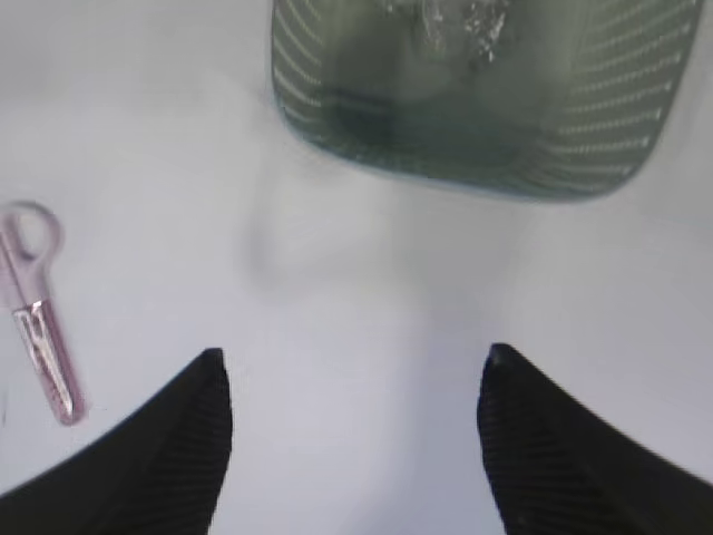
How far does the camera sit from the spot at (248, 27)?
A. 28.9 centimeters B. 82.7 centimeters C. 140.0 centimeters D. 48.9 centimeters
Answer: A
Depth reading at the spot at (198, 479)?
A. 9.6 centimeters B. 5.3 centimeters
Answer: A
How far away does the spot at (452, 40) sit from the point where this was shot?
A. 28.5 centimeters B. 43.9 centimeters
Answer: A
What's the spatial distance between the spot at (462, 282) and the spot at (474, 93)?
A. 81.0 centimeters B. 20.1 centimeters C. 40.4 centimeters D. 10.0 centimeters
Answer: D
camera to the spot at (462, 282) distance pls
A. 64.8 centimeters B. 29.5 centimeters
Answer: B
